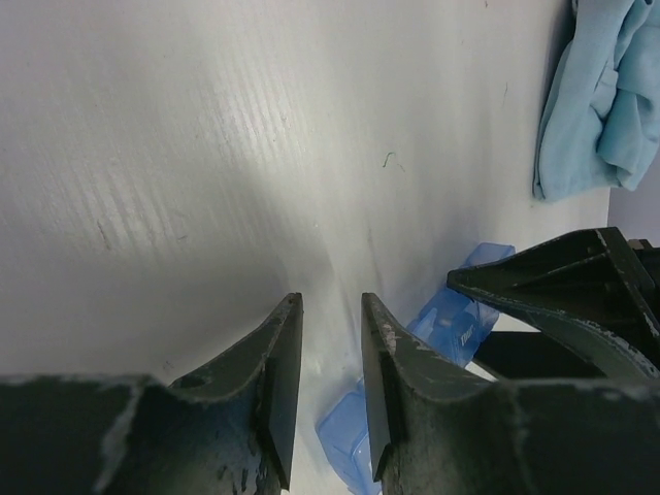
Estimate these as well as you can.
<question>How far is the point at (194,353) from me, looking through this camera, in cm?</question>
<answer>The camera is 12.6 centimeters from the point at (194,353).</answer>
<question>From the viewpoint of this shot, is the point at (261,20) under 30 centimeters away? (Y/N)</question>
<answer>Y.</answer>
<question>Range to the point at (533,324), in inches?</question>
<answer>Estimated at 7.5 inches.</answer>
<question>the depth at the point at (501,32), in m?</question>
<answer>Maybe 0.247 meters.</answer>
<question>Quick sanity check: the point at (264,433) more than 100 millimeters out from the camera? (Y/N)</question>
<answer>N.</answer>
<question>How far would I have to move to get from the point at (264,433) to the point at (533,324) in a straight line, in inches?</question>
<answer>My estimate is 6.5 inches.</answer>
